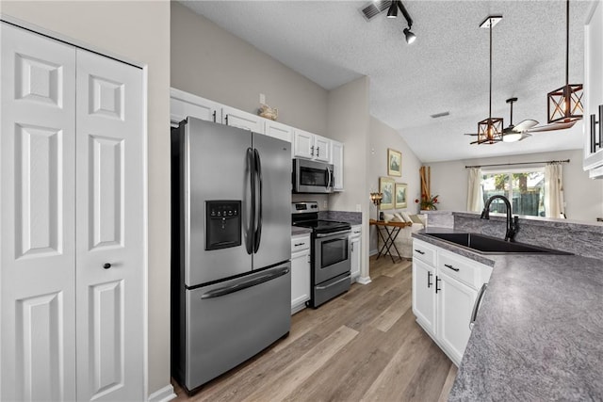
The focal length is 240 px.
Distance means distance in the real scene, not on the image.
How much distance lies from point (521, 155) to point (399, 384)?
308 inches

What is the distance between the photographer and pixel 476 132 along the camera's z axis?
5.68 m

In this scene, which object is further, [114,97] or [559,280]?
[114,97]

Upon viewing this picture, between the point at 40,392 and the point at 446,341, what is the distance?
8.07ft

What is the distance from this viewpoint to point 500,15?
7.52ft

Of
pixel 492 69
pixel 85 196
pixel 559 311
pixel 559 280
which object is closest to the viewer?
pixel 559 311

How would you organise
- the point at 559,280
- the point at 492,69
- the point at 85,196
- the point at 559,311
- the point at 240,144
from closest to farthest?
the point at 559,311, the point at 559,280, the point at 85,196, the point at 240,144, the point at 492,69

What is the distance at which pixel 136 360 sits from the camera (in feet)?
4.67

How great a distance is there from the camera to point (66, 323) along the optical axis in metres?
1.22

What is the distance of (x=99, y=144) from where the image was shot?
1302mm

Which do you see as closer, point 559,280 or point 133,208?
point 559,280

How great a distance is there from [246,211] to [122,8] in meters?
1.37

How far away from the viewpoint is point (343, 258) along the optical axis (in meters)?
3.15

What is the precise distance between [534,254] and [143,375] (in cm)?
247

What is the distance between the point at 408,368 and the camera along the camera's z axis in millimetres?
1813

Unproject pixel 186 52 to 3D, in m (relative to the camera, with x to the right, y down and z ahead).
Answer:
(-1.12, -1.44, 2.36)

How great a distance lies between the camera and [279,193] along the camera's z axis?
2109mm

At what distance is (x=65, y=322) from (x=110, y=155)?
2.86 feet

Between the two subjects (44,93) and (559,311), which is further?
(44,93)

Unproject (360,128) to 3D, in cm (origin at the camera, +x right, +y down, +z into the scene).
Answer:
(87, -107, 361)

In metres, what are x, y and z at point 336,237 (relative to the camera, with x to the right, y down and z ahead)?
(0.44, 0.45, 3.01)

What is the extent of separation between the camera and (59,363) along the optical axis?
1211 mm

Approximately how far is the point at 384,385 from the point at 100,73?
2555mm
